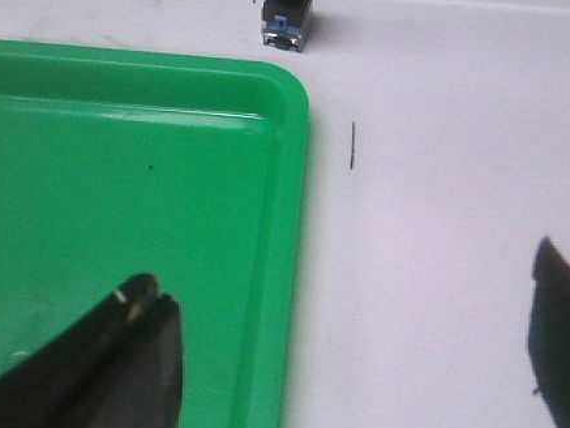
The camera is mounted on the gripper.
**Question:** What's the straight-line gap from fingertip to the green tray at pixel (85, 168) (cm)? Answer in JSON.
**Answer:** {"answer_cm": 31.7}

